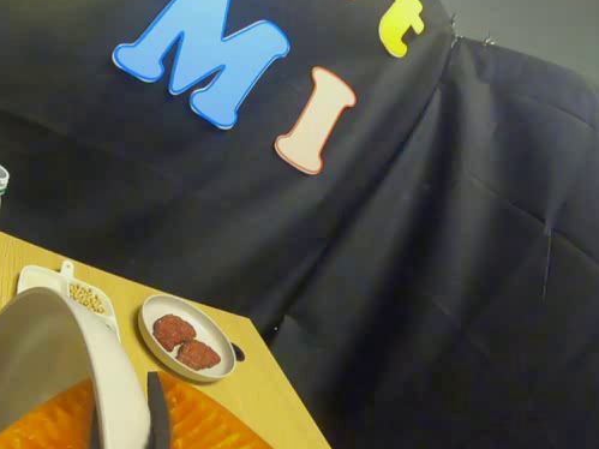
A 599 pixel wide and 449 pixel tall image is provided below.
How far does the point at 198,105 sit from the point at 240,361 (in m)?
0.604

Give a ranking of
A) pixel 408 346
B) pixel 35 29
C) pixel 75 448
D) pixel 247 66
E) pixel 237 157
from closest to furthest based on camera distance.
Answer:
pixel 75 448, pixel 35 29, pixel 247 66, pixel 237 157, pixel 408 346

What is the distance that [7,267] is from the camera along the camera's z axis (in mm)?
434

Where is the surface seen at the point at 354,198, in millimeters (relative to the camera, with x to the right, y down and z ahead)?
(184, -92, 1271)

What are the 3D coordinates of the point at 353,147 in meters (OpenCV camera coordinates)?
(0.174, -0.256, 1.162)

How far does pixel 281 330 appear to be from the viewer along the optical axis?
124.7cm

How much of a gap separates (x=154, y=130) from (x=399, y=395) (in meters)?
1.026

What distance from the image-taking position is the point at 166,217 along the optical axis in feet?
2.822

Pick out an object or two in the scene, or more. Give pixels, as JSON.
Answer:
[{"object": "small white dish", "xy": [78, 289]}, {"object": "plate", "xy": [41, 365]}]

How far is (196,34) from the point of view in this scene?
2.263 ft

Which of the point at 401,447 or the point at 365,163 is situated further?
the point at 365,163

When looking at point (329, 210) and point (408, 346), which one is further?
point (329, 210)

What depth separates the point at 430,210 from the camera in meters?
1.202

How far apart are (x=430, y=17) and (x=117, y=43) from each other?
1135 mm

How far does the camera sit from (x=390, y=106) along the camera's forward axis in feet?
3.918

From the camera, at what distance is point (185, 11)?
2.123ft

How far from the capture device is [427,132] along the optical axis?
4.233ft

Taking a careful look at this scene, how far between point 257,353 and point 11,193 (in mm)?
628
